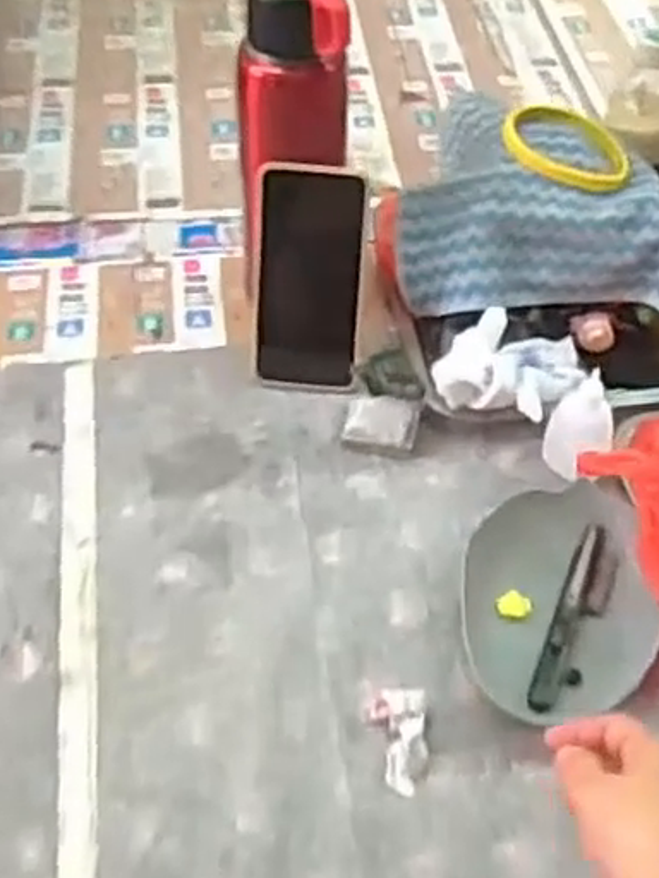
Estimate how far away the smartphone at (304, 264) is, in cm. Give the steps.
Edge pixels: (316, 165), (300, 386)
True size across the view ≈ 15.5 cm
Apparent size = √((316 - 300)² + (386 - 165)²) = 222 px
Focal length ≈ 1130 px
Depth = focal length · true size / apparent size = 1130 · 15.5 / 222 = 78.9 cm
